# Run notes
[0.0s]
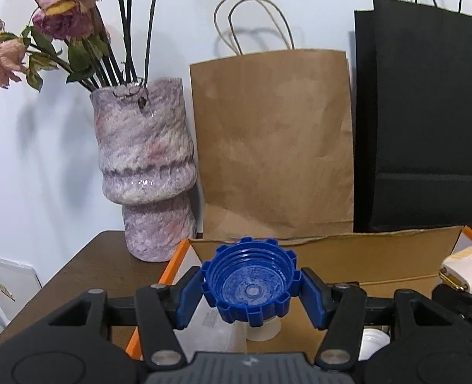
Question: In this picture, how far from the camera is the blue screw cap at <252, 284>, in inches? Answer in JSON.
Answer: {"estimate_in": 5.8}

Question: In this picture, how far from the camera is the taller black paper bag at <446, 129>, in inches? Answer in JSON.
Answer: {"estimate_in": 10.0}

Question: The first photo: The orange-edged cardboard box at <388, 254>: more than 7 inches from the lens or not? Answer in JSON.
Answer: {"estimate": true}

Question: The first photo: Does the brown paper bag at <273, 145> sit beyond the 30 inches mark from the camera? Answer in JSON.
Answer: {"estimate": false}

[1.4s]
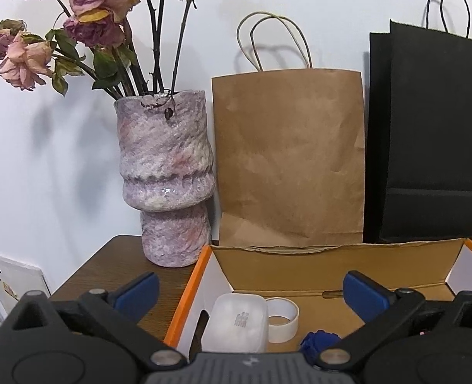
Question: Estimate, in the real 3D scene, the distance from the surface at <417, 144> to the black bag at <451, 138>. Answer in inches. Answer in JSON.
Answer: {"estimate_in": 1.9}

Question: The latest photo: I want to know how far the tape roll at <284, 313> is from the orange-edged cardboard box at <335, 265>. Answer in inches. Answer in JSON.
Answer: {"estimate_in": 3.3}

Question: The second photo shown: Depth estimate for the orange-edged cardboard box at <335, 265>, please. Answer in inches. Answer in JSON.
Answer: {"estimate_in": 12.2}

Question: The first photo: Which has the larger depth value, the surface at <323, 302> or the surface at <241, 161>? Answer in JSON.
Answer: {"estimate": "surface at <241, 161>"}

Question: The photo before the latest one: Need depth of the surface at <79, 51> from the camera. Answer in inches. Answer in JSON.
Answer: {"estimate_in": 11.6}

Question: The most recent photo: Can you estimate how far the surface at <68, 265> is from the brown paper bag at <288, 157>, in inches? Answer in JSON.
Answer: {"estimate_in": 23.4}

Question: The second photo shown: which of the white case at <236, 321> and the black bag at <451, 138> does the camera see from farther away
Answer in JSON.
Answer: {"estimate": "black bag"}

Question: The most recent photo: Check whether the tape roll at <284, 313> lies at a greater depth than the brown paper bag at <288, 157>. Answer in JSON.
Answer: {"estimate": false}

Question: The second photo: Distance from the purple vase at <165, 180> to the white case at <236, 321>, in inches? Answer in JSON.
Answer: {"estimate_in": 8.3}

